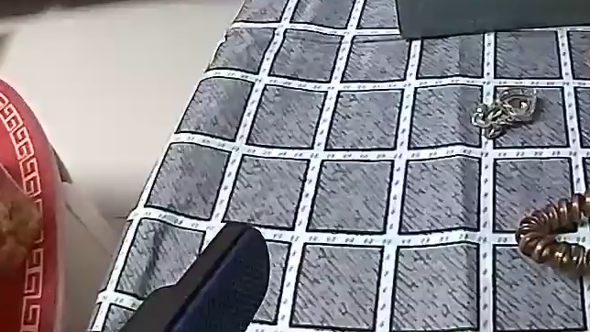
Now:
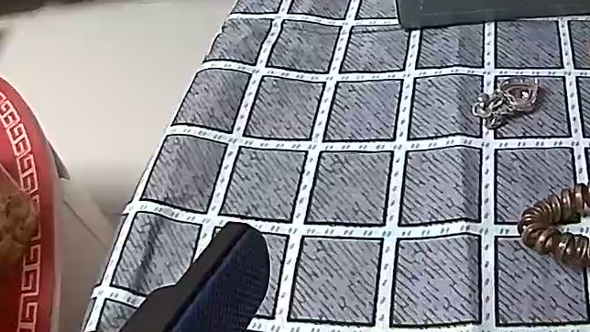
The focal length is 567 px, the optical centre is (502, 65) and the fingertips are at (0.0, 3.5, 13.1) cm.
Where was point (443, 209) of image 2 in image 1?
[442, 218]
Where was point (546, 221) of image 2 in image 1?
[543, 230]
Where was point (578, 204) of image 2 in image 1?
[575, 213]
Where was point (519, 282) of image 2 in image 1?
[517, 289]
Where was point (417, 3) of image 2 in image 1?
[417, 13]
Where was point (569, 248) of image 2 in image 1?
[565, 256]
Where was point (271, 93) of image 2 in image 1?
[274, 102]
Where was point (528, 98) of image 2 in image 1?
[527, 108]
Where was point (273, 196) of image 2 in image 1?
[275, 204]
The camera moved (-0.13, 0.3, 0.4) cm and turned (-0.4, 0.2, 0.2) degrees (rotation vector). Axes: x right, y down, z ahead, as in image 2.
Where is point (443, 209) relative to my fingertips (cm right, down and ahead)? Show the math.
Match in image 1: (442, 218)
Lens distortion: small
Corrected for the turn = (442, 218) rotated by (0.4, -0.2, -0.2) degrees = (441, 214)
Disparity in y = 214 - 209 = 5 px, too small to triangulate
Estimated depth ≈ 22.0 cm
Right of the camera = (x - centre x) * depth / focal length = (443 - 502) * 22.0 / 567 = -2.3 cm
Down from the camera = (y - centre y) * depth / focal length = (209 - 65) * 22.0 / 567 = 5.6 cm
Offset = (right, down, depth) - fingertips = (-2.3, 5.6, 22.0) - (0.0, 3.5, 13.1) = (-2.3, 2.1, 8.9) cm
Is that point where the fingertips would close? no
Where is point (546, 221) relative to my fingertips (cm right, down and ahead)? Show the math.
Match in image 1: (543, 230)
Lens distortion: small
Corrected for the turn = (543, 230) rotated by (0.4, -0.2, -0.2) degrees = (541, 226)
Disparity in x = 541 - 546 = -5 px, too small to triangulate
Estimated depth ≈ 20.9 cm
Right of the camera ≈ 1.7 cm
Down from the camera ≈ 5.9 cm
Offset = (right, down, depth) - fingertips = (1.7, 5.9, 20.9) - (0.0, 3.5, 13.1) = (1.7, 2.4, 7.8) cm
Is that point where the fingertips would close? no
